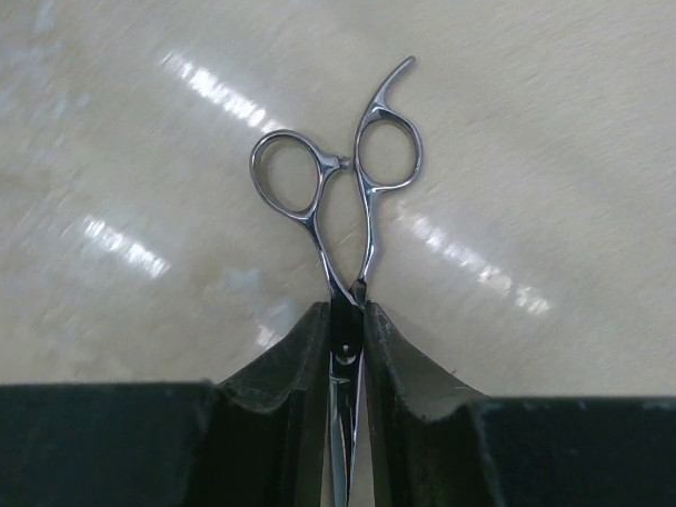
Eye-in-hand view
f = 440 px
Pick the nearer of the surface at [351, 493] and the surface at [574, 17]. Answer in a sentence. Between the surface at [351, 493] and the surface at [574, 17], the lens is nearest to the surface at [574, 17].
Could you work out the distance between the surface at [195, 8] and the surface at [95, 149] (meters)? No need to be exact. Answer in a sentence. The surface at [195, 8] and the surface at [95, 149] are 0.06 m apart.
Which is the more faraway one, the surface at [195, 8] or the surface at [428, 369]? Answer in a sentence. Of the surface at [195, 8] and the surface at [428, 369], the one with the larger depth is the surface at [195, 8].
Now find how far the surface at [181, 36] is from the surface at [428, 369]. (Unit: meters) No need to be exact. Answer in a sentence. The distance from the surface at [428, 369] to the surface at [181, 36] is 0.13 m.
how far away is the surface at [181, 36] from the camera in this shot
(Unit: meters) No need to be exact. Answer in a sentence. The picture puts the surface at [181, 36] at a depth of 0.14 m.
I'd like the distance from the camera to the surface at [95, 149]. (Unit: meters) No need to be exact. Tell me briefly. The depth at the surface at [95, 149] is 0.15 m.
